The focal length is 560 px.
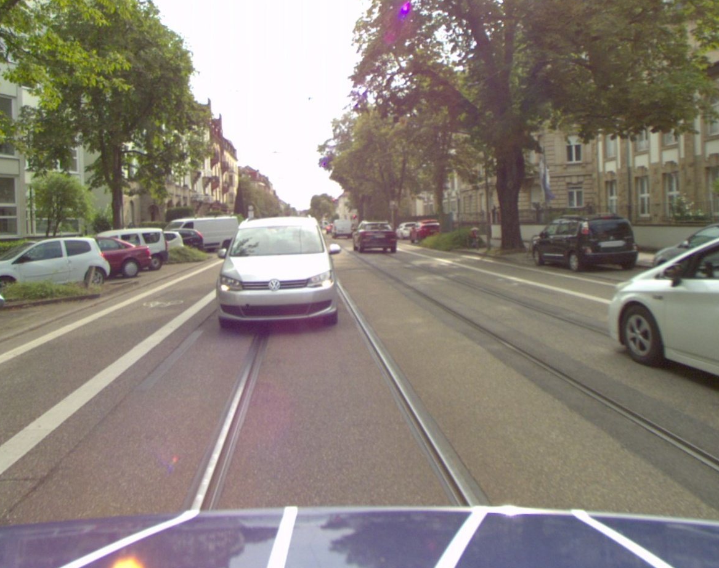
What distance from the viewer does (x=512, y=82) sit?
24.2 meters

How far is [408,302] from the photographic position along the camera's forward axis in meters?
11.7

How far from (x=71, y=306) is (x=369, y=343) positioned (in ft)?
24.6

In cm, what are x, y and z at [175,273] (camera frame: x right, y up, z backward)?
(-671, 38, -1954)

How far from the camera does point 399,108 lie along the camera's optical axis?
88.2 feet

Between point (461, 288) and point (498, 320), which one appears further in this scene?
point (461, 288)

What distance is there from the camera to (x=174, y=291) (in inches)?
581

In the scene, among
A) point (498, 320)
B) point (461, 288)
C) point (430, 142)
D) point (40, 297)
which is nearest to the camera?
point (498, 320)

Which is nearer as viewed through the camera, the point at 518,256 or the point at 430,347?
the point at 430,347

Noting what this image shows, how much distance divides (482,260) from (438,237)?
41.2ft

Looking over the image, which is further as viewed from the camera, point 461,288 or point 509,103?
point 509,103

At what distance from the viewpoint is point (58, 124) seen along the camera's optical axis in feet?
60.8

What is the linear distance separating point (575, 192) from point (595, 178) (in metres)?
9.95

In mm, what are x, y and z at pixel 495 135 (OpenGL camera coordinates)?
(5036, 5745, -21777)

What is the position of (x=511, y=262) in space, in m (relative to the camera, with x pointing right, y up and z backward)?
(5.54, 0.89, -22.01)

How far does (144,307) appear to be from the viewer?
38.8 ft

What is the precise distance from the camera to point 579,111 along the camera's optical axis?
61.4ft

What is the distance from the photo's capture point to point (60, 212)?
89.9 feet

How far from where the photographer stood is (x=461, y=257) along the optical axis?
84.7 ft

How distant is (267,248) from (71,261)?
24.3 ft

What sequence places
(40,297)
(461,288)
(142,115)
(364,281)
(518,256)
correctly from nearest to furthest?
(40,297) → (461,288) → (364,281) → (142,115) → (518,256)

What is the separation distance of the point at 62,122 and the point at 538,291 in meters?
16.8

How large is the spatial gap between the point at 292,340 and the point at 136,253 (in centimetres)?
1188
